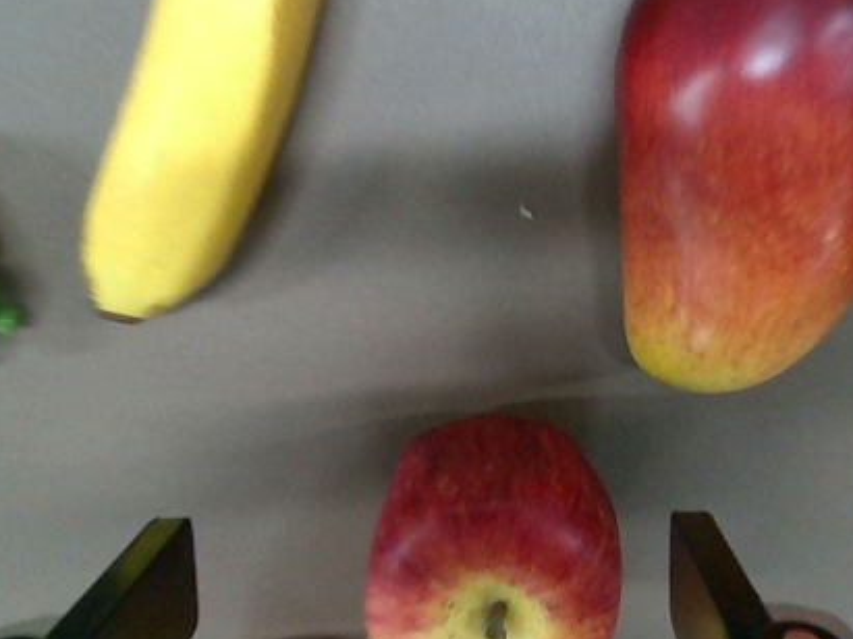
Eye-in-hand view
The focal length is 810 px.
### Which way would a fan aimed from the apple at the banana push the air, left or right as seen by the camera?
left

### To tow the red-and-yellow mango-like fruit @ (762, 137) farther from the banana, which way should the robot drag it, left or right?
right

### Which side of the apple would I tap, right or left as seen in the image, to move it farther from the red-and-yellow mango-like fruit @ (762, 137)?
right

